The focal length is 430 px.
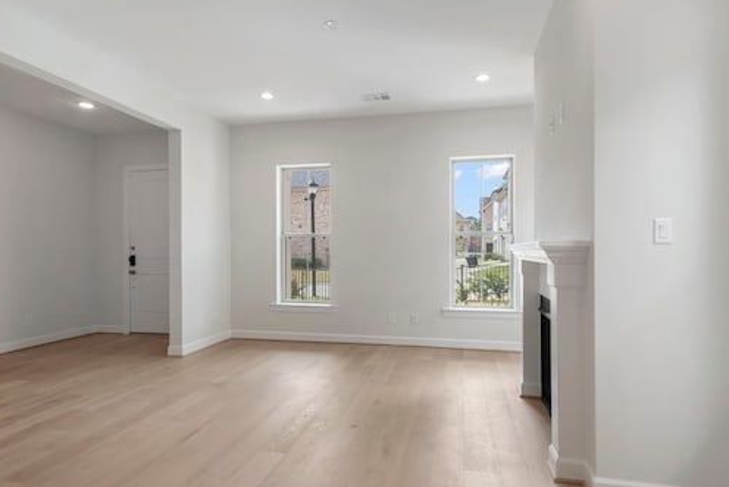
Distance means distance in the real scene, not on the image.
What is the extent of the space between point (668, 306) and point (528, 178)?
10.7 feet

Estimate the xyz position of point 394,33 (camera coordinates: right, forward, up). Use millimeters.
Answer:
(230, 3335, 1603)

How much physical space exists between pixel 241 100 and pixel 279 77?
873 millimetres

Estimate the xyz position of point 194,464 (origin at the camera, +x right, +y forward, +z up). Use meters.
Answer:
(-0.92, 2.32, -1.20)

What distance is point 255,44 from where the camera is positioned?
3.51 meters

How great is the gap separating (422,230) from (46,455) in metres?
4.00

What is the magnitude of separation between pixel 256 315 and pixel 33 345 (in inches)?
106

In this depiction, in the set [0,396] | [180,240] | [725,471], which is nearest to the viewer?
[725,471]

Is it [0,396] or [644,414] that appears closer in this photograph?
[644,414]

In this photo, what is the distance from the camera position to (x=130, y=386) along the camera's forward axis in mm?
3680

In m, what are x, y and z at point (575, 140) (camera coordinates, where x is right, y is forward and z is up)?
(1.15, 2.37, 0.56)

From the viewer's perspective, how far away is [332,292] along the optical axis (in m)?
5.50

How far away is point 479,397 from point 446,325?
68.7 inches

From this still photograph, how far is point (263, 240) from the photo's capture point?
571cm

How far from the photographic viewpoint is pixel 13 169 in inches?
202

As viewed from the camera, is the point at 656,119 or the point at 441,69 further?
the point at 441,69

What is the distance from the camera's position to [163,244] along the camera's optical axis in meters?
6.03

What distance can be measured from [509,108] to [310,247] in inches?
116

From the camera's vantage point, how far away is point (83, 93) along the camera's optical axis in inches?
143

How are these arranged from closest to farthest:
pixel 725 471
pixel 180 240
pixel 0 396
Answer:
pixel 725 471, pixel 0 396, pixel 180 240

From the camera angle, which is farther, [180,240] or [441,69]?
[180,240]

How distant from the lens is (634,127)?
6.48 feet

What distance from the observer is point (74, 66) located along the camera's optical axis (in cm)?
342
